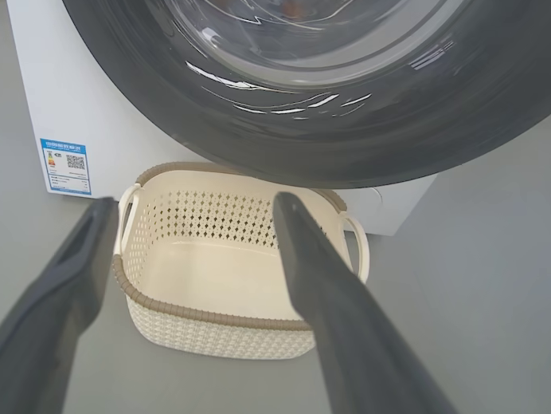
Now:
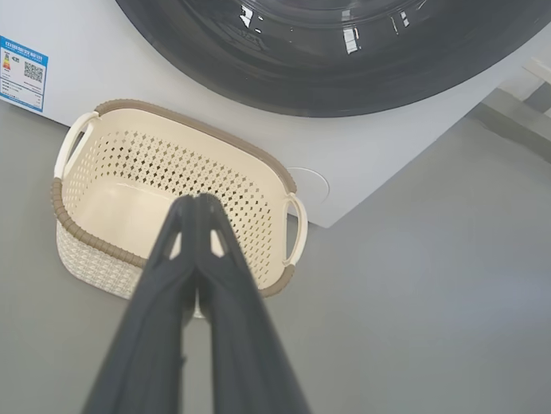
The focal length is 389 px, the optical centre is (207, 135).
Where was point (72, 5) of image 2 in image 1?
[93, 96]
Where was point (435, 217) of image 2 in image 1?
[508, 194]
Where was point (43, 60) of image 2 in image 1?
[81, 149]
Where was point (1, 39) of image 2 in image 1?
[42, 141]
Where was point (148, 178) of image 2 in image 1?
[200, 230]
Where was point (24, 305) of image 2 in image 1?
[115, 384]
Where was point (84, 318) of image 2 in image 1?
[174, 385]
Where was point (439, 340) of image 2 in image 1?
[549, 326]
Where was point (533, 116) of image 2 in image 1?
out of view
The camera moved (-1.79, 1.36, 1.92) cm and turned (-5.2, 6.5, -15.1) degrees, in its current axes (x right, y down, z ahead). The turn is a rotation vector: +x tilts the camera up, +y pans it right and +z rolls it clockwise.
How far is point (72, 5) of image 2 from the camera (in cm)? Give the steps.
In image 1: (93, 96)
Lens distortion: small
With the camera's turn undone = (93, 96) rotated by (5.2, -6.5, 15.1) degrees = (61, 22)
Disparity in y = 22 - 5 = 17 px
Pixels from centre = 22 - 135 = -113 px
Depth = (focal length * move down - pixels from centre * move ahead) / disparity = (389 * 1.36 - (-113) * 1.92) / 17 = (529.04 - (-216.96)) / 17 = 746 / 17 = 43.9 cm
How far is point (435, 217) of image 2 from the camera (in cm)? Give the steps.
In image 1: (508, 194)
Lens distortion: too large to triangulate
Depth: about 84.6 cm
